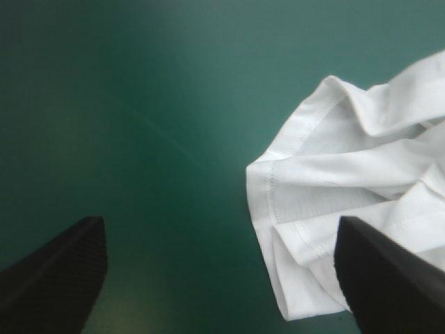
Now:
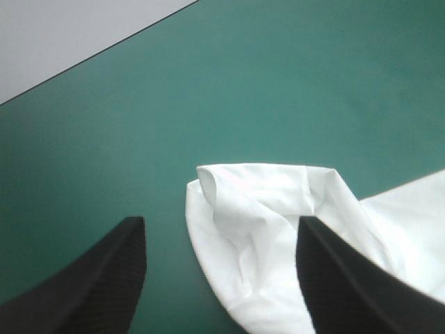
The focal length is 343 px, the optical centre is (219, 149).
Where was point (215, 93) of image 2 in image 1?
out of view
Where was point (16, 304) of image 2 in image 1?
on the gripper
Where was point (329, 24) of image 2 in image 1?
out of view
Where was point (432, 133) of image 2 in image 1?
out of view
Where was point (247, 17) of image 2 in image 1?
out of view
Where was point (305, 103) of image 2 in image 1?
out of view
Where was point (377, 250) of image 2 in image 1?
out of view
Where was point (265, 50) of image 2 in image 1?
out of view
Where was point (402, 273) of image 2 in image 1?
out of view
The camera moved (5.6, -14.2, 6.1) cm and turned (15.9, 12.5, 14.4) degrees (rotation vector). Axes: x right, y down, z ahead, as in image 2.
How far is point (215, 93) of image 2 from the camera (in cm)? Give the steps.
Same point in image 1: out of view, so can't triangulate
Depth ≈ 34.9 cm
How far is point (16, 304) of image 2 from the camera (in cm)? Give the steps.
Same point in image 1: it moves with the camera, so can't triangulate
Depth ≈ 6.8 cm
